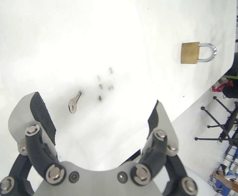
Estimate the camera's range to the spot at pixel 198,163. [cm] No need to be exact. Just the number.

307

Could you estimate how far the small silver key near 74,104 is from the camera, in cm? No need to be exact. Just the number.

15

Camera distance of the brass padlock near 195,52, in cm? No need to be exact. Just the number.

25

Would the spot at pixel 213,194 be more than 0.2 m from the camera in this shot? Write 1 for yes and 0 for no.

1

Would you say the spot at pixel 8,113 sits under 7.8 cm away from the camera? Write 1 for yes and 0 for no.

0

